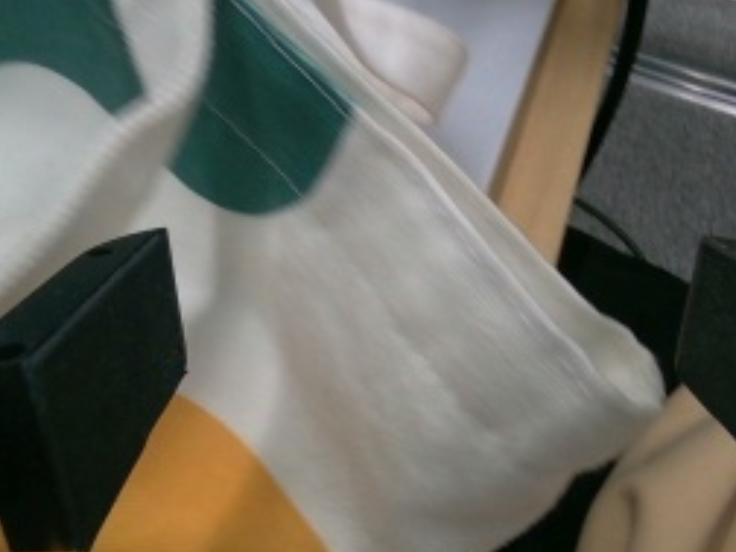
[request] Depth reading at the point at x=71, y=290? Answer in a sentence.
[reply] It's about 8.2 cm away.
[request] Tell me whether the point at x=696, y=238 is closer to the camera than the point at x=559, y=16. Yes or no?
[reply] no
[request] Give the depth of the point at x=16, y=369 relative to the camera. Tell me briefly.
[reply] Somewhere near 6.7 cm.
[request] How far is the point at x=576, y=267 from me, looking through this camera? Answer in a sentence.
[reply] Its depth is about 36.5 cm.
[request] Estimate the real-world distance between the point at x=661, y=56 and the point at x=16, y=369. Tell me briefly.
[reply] 144.5 cm or so.
